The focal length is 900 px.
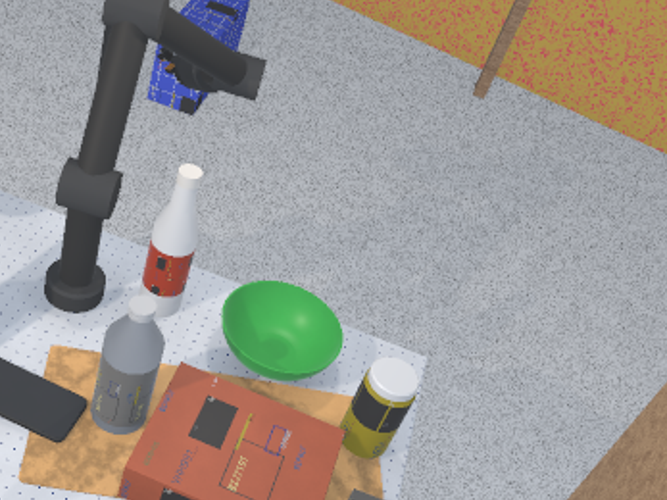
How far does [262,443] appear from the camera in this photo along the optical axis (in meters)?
1.031

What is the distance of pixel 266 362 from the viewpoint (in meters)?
1.201

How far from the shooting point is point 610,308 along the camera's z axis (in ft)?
9.328

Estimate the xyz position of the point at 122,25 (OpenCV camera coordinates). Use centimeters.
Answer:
(-24.6, -26.2, 103.0)

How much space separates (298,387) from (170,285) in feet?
0.714

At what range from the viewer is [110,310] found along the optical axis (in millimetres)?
1192

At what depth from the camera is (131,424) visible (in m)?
1.041

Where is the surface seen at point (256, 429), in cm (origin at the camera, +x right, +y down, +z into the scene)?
(-9.0, 21.0, 104.3)

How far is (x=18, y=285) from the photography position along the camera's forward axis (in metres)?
1.174

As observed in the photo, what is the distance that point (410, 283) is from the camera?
2649 mm

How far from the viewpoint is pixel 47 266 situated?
3.991ft

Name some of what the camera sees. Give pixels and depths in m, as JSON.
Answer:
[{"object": "box", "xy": [233, 466], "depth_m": 0.995}, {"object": "phone", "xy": [20, 397], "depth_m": 1.033}, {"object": "bowl", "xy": [281, 329], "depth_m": 1.253}]
